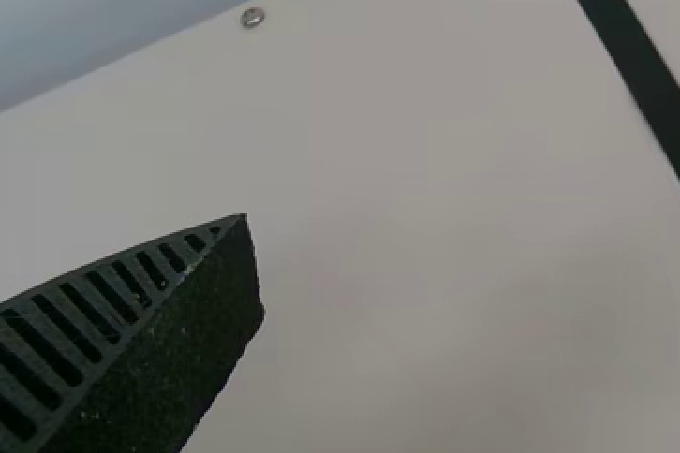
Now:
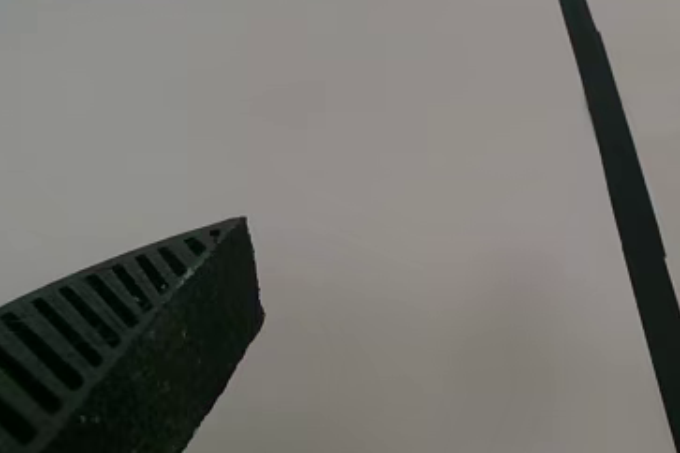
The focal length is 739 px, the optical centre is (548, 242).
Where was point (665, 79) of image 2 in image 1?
out of view
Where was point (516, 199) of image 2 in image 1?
[580, 270]
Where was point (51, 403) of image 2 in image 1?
on the gripper
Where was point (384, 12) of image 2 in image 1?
[344, 46]
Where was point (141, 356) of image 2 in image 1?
on the gripper
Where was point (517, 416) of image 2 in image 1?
out of view
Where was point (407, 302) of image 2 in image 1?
out of view
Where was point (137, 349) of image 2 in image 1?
on the gripper
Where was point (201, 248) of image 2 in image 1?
on the gripper
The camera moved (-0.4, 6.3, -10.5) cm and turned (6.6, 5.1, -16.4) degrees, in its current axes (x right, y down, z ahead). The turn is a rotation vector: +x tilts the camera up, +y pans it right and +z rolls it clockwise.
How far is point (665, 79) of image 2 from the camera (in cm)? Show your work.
In image 1: out of view, so can't triangulate
Depth by eye ≈ 43.1 cm
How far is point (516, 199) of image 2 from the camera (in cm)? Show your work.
In image 1: (580, 270)
Lens distortion: small
Corrected for the turn = (580, 270) rotated by (-6.6, -5.1, 16.4) degrees = (493, 354)
Shift in y = 354 − 199 = 155 px
Pixels from centre = 354 − 242 = 112 px
Depth = (focal length × move down − pixels from centre × move ahead) ÷ shift = (739 × 6.3 − 112 × (-10.5)) ÷ 155 = (4655.7 − (-1176)) ÷ 155 = 5831.7 ÷ 155 = 37.6 cm
